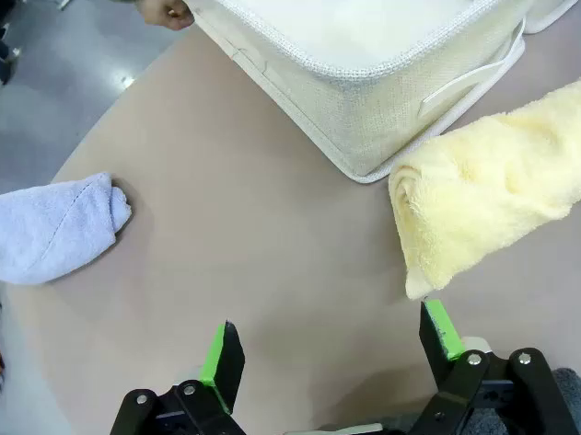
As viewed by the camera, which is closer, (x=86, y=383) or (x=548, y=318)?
(x=548, y=318)

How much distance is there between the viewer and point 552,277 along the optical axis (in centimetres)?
20.0

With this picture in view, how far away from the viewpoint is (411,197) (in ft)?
0.521

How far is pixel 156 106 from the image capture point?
0.303m

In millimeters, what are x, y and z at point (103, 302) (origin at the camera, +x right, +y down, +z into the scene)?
(-187, 85, 291)

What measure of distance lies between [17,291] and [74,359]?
0.466ft

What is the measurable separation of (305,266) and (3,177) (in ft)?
8.309

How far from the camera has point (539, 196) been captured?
145mm

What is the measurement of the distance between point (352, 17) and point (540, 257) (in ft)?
0.854

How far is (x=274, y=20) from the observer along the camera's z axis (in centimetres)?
27.9

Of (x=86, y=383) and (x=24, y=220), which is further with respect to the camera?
(x=86, y=383)

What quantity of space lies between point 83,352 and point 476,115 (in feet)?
1.451

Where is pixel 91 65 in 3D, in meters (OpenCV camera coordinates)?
(-1.173, -0.900, 1.580)

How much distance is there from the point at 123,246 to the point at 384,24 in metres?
0.317

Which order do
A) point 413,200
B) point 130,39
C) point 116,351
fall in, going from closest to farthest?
point 413,200 < point 116,351 < point 130,39

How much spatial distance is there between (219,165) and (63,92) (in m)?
2.028

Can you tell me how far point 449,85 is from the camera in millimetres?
158

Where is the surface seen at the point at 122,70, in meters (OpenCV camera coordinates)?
(-0.891, -0.781, 1.491)

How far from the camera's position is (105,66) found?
1539 millimetres

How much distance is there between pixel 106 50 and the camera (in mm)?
1566

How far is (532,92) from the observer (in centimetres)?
21.8

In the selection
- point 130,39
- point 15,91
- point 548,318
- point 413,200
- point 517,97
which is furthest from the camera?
point 15,91

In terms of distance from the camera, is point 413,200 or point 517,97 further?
point 517,97
